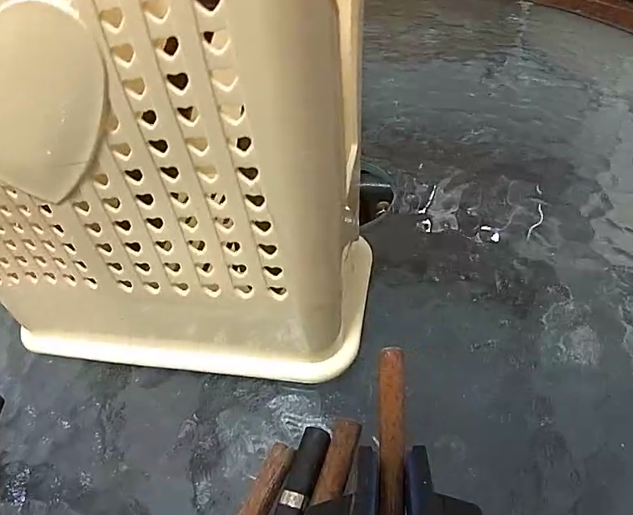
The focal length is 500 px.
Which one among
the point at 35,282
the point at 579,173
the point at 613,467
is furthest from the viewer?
the point at 579,173

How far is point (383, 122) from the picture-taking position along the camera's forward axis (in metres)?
0.253

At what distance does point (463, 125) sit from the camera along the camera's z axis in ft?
0.809

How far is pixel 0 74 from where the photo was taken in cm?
8.1

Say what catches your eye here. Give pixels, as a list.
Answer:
- brown wooden chopstick [390, 401]

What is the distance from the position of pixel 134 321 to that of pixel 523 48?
332 mm

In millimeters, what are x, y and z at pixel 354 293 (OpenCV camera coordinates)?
(12, 12, 160)

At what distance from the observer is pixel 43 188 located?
104 mm

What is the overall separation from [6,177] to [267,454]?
0.336 feet

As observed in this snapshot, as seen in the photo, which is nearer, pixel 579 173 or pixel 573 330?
pixel 573 330

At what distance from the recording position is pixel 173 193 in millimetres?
105

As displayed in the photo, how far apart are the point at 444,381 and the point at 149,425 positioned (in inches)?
3.67

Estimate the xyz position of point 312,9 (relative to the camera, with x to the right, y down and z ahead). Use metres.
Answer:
(-0.002, -0.040, 0.073)

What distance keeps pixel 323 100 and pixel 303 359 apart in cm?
8.1

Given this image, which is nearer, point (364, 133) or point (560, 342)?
point (560, 342)

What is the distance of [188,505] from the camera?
0.123m

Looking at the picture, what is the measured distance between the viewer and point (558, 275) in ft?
0.550

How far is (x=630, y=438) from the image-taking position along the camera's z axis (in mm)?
119
